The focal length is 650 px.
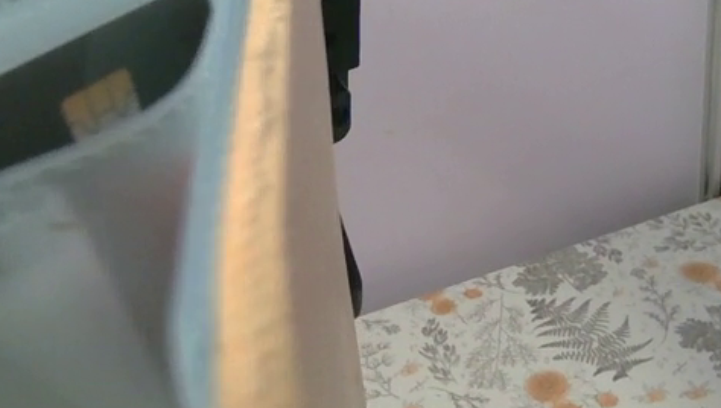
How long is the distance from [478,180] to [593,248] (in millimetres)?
164

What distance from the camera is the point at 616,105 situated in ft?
2.54

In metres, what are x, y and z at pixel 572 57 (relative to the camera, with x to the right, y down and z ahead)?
(0.240, -0.165, 0.737)

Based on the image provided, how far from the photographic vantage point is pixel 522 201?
31.43 inches

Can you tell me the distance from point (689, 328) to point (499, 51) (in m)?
0.35

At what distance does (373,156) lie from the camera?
2.409 feet

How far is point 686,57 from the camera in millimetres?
765

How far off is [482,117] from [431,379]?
0.30 m

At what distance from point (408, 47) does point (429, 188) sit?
0.531ft

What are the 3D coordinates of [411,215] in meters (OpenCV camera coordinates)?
(0.061, 0.015, 0.774)

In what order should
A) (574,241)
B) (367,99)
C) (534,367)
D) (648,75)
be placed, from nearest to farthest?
(534,367) < (367,99) < (648,75) < (574,241)

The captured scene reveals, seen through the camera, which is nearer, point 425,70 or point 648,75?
point 425,70

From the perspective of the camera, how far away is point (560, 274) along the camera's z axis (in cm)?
74.3

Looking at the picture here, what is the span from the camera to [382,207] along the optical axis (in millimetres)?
763

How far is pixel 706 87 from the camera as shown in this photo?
0.79 metres

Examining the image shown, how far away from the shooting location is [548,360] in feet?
2.05

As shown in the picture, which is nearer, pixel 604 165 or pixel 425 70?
pixel 425 70

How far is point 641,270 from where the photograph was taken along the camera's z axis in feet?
2.35

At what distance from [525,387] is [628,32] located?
0.42 metres

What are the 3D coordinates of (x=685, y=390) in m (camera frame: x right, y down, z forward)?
(0.290, 0.166, 0.549)

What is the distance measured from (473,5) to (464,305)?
323mm

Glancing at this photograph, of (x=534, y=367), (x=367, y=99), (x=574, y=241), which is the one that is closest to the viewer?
(x=534, y=367)
